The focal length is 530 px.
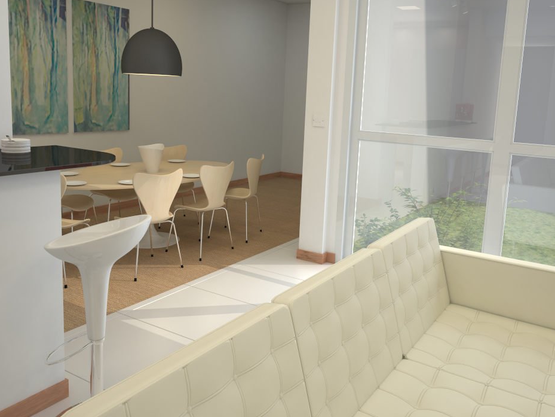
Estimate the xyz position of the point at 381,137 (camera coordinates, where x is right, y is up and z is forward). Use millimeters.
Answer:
(926, 633, 4668)

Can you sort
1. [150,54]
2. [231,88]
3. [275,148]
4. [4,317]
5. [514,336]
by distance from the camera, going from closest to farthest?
[4,317] < [514,336] < [150,54] < [231,88] < [275,148]

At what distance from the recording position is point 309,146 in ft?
16.1

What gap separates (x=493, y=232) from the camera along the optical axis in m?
4.28

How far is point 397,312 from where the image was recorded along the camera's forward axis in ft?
7.83

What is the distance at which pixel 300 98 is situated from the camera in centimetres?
964

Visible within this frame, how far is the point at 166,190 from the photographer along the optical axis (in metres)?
4.50

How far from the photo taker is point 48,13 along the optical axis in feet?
18.4

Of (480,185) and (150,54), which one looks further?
(150,54)

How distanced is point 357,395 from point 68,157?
1.78m

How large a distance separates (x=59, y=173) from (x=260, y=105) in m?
6.93

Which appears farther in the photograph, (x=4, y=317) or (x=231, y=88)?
(x=231, y=88)

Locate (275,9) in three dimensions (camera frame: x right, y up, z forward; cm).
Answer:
(-3, 352, 916)

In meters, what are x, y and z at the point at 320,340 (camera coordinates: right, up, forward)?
(0.15, -0.45, 1.82)

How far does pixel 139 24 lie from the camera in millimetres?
6685

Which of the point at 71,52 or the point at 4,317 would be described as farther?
the point at 71,52

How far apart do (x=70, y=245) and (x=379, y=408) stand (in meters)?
1.34

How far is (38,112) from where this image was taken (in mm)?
5710

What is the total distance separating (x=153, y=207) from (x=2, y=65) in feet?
6.06

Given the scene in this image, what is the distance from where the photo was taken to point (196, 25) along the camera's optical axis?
297 inches

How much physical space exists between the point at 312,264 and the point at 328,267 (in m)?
2.97

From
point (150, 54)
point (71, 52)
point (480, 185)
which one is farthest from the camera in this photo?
point (71, 52)

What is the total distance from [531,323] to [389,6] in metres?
2.88
